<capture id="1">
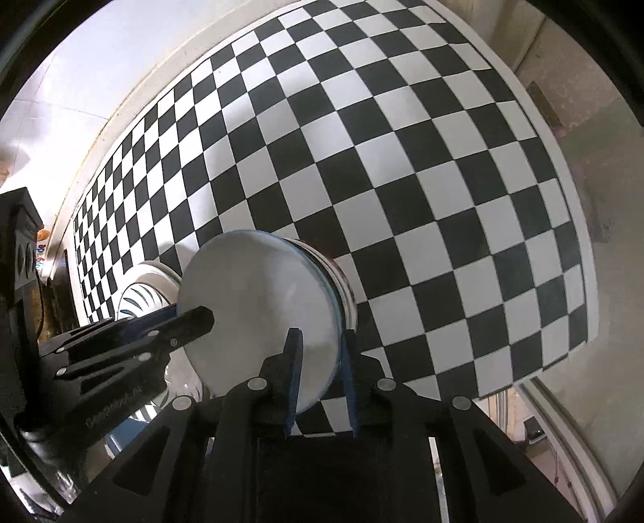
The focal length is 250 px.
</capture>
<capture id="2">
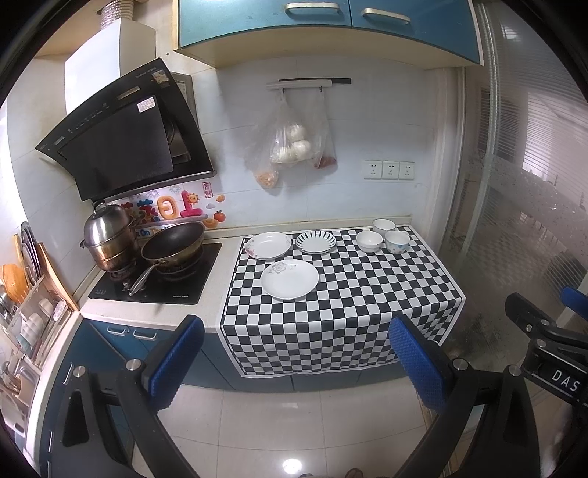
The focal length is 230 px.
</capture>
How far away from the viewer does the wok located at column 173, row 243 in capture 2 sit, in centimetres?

about 100 cm

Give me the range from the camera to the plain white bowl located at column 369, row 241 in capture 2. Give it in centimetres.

about 98 cm

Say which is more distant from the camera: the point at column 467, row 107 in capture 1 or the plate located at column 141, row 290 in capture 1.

the plate located at column 141, row 290 in capture 1

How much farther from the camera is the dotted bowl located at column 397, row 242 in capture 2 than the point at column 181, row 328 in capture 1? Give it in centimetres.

81 cm

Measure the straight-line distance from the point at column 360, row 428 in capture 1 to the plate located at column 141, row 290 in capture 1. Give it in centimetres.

about 30 cm

